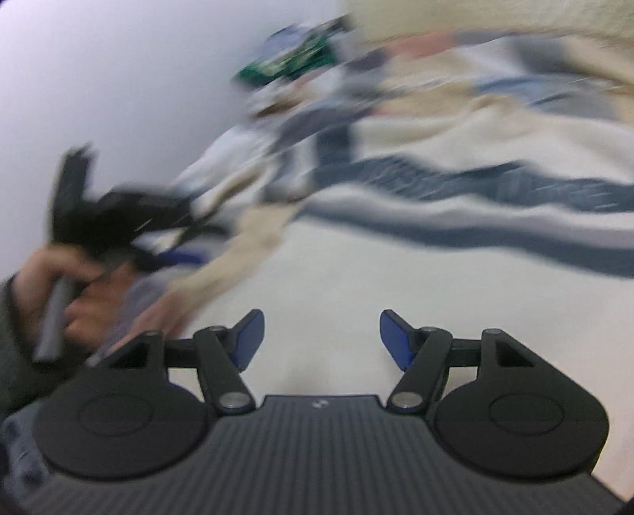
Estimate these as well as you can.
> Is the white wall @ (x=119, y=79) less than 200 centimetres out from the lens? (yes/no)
Yes
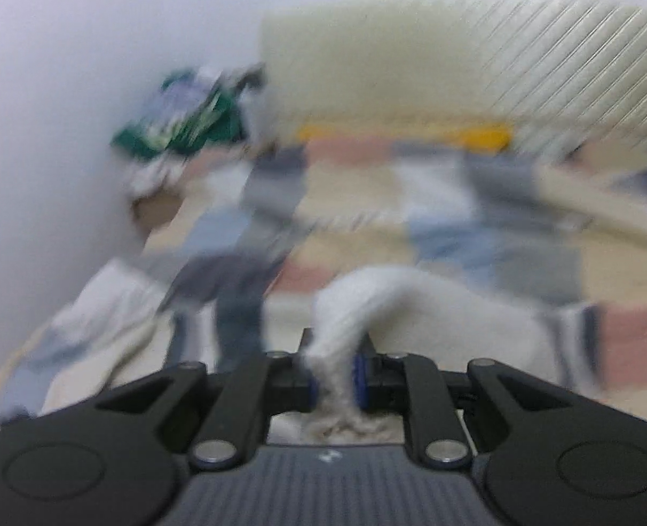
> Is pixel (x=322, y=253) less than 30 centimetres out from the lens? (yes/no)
No
